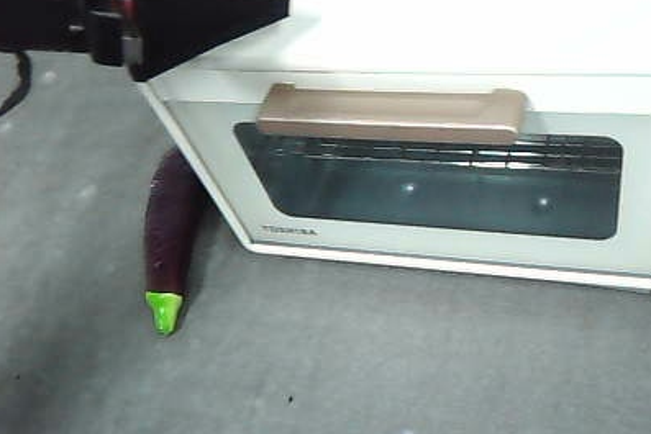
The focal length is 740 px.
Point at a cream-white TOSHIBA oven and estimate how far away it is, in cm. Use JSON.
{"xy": [620, 103], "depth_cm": 34.8}
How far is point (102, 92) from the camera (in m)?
0.698
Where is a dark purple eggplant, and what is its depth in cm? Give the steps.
Position in the image: (176, 208)
Endpoints: (145, 235), (192, 247)
Span in pixels = sqrt((192 - 145)**2 + (247 - 235)**2) = 49 px
Real span ~ 3.5 cm
Distance from the camera = focal length * real span / span in pixels = 740 * 3.5 / 49 = 52.9 cm
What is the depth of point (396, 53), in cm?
36.2
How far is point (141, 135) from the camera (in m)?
0.659
